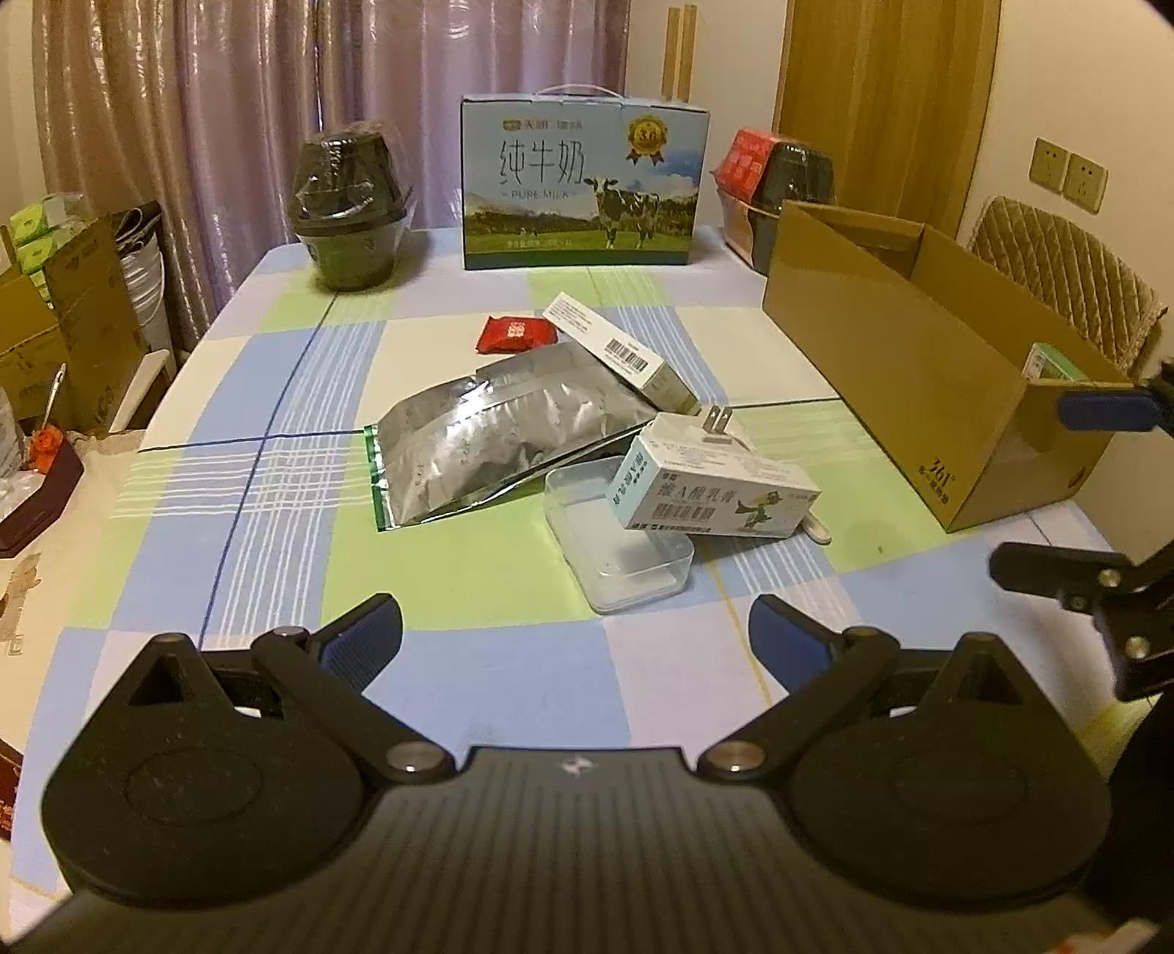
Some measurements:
Roughly where is the silver foil pouch relative to the camera, in centimetres? Use x right, y down, z forward for the axes and give x, y, z.
=> -4.2, -2.2, 32.6
Give the 3D coordinates of the barcode relative to the camera origin, in centimetres, with the axis convention x right, y down, z forward.
=> 2.7, -8.0, 36.4
Taking the camera as the origin, where is the red packet? Express it as x, y, z in centimetres along x right, y down, z forward.
=> -5.3, -11.5, 45.4
